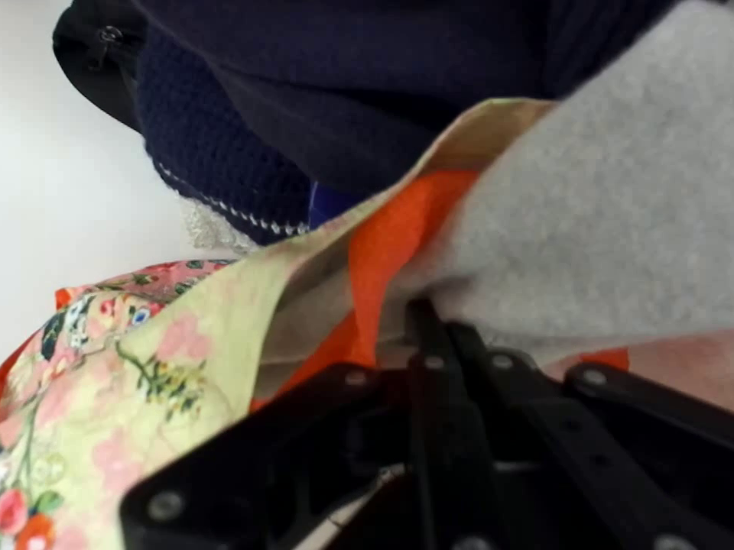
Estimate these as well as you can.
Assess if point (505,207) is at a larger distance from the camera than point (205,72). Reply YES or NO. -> NO.
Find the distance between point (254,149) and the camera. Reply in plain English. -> Depth: 259 mm.
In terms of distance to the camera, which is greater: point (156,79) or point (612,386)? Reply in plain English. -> The farther one is point (156,79).
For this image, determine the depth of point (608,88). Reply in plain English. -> Point (608,88) sits about 131 mm away.
